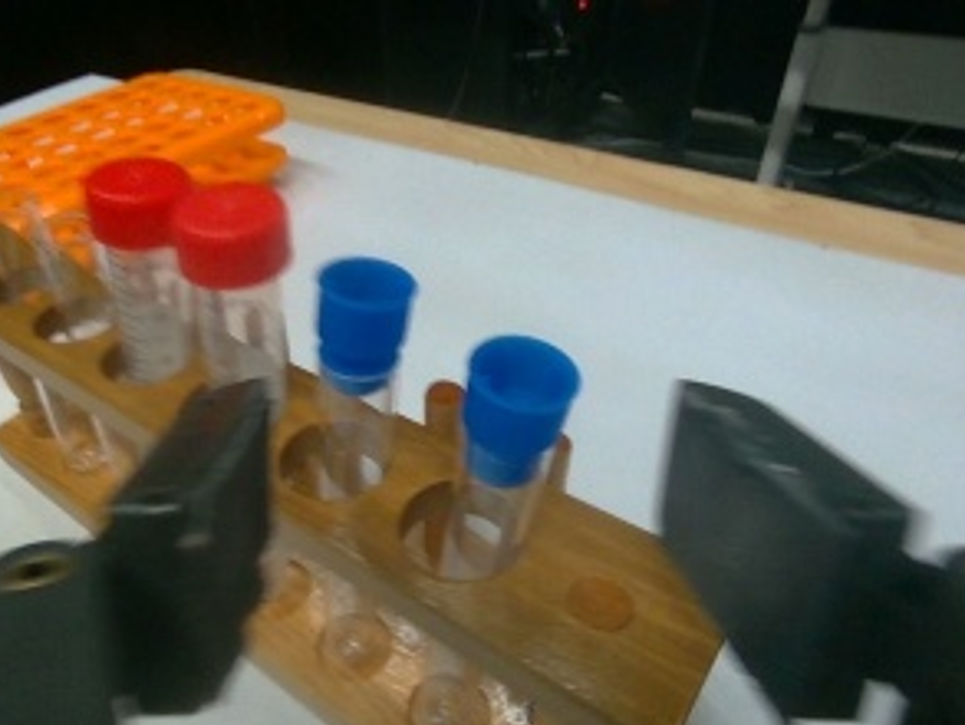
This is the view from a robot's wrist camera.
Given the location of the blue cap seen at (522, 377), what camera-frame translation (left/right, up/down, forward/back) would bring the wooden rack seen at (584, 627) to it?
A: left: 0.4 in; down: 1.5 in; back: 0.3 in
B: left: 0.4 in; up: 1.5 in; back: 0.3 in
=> B: left: 0.4 in; up: 1.5 in; back: 0.3 in
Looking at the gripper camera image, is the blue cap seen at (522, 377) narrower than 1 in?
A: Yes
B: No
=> A: Yes
